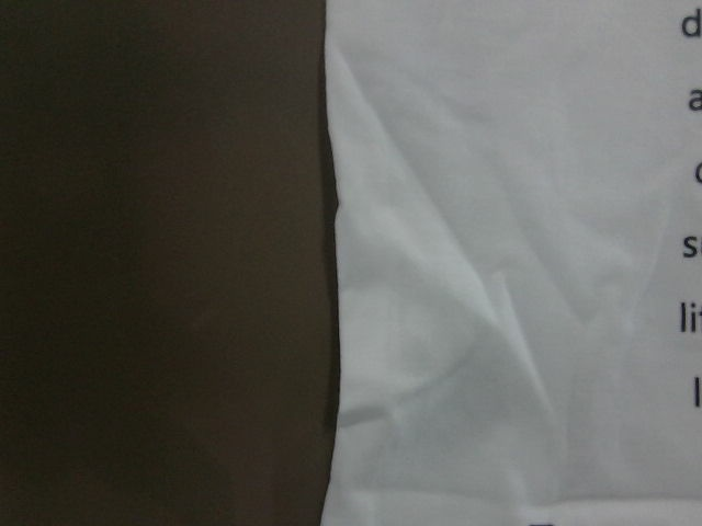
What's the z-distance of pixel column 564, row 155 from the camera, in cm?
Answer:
Around 15.4 cm.
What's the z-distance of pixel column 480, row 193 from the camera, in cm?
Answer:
Around 15.4 cm.
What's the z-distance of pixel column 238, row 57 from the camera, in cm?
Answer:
Around 15.1 cm.
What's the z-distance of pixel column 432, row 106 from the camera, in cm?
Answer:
Around 15.3 cm.
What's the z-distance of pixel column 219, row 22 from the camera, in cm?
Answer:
Around 15.1 cm.
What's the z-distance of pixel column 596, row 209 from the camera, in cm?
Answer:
Around 15.4 cm.
